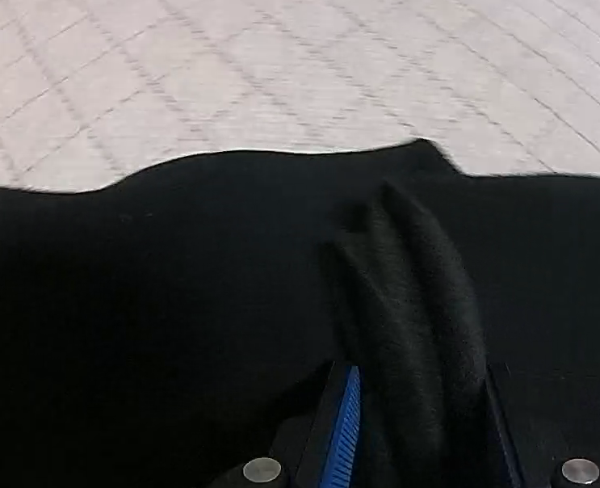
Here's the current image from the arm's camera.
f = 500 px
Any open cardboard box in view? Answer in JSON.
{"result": false}
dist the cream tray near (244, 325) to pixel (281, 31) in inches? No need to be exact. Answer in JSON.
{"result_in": null}
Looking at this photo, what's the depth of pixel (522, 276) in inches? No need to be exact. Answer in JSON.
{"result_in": 5}
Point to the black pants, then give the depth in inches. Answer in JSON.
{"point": [101, 347], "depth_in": 5}
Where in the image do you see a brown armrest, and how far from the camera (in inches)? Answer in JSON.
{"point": null, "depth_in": null}
